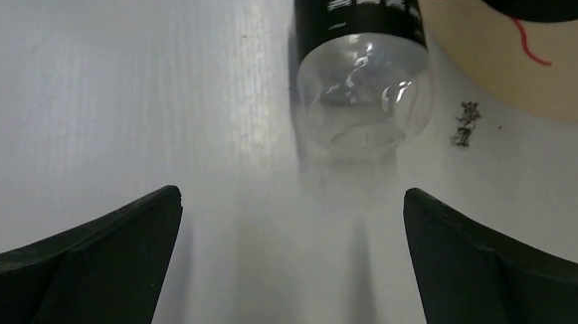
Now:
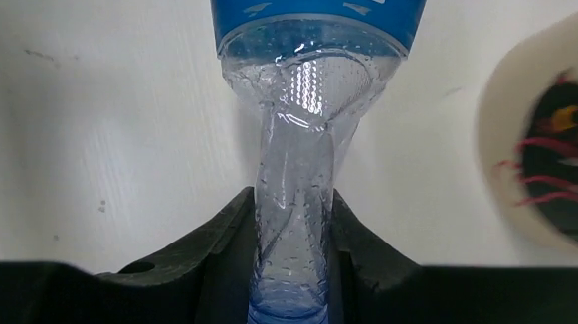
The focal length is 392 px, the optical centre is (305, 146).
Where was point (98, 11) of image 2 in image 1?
out of view
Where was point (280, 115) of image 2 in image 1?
moved
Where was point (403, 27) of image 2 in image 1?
moved
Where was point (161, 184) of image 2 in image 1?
out of view
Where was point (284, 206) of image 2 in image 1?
moved
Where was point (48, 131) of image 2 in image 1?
out of view
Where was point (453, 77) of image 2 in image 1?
out of view
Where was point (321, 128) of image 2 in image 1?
moved
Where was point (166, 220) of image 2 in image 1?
out of view
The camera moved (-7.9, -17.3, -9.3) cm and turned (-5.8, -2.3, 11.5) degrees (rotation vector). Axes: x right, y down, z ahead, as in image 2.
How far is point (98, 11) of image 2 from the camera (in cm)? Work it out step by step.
Same point in image 1: out of view, so can't triangulate
Estimated depth ≈ 30.1 cm
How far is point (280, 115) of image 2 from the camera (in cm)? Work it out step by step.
Same point in image 1: it moved, so can't triangulate
Estimated depth ≈ 11.6 cm
